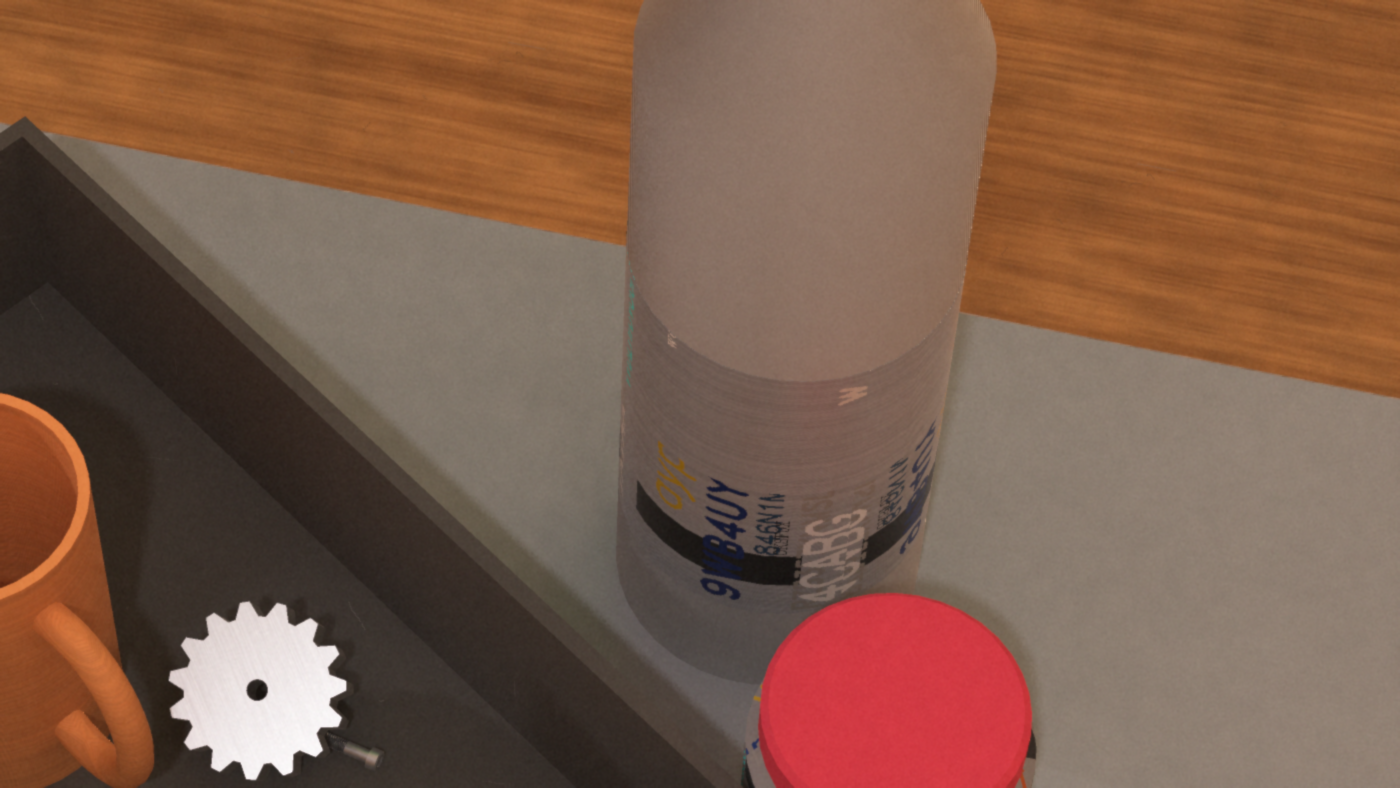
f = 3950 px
**Question:** The bolt @ (x=356, y=751) from the mug @ (x=58, y=619), distance? Report lengths in centimeters.
**Answer:** 11.2 centimetres.

**Question:** Work out how far point (x=588, y=666) is from the camera's viewpoint. Report lengths in centimeters.
**Answer:** 103.8 centimetres.

**Question:** Depth estimate for the mug @ (x=58, y=619), please. Report lengths in centimeters.
**Answer:** 102.0 centimetres.

**Question:** For this image, determine the depth of the bolt @ (x=356, y=751). Report lengths in centimeters.
**Answer:** 109.7 centimetres.

